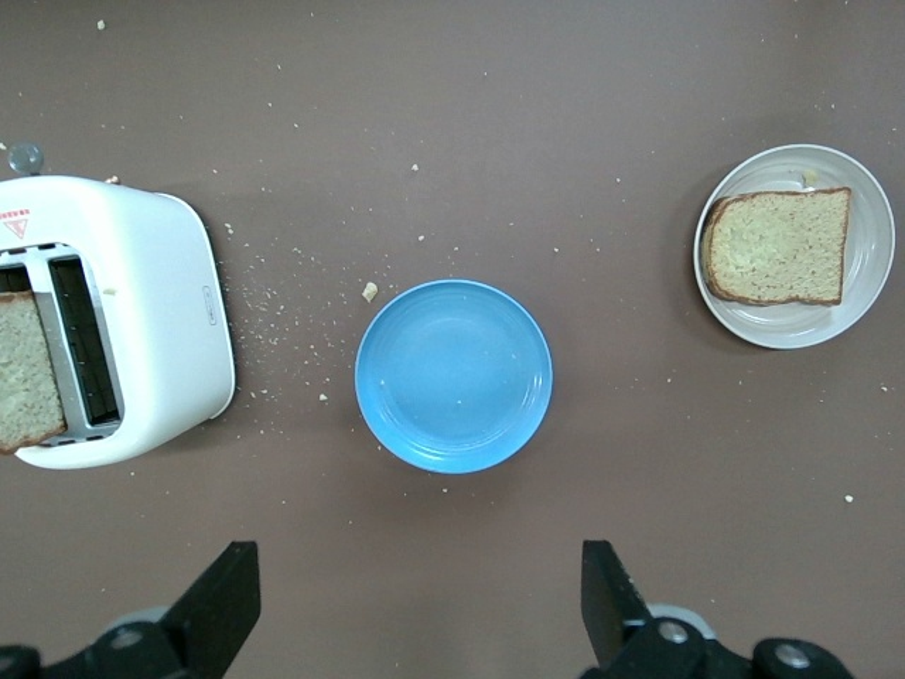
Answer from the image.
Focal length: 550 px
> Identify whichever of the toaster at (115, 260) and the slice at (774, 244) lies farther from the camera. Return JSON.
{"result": "slice"}
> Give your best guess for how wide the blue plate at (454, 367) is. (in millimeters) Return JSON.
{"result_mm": 196}
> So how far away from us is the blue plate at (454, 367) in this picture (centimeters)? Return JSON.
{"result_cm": 56.5}
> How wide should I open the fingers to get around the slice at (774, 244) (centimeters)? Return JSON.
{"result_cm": 14.0}
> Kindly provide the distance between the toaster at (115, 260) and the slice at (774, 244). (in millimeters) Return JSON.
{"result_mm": 578}
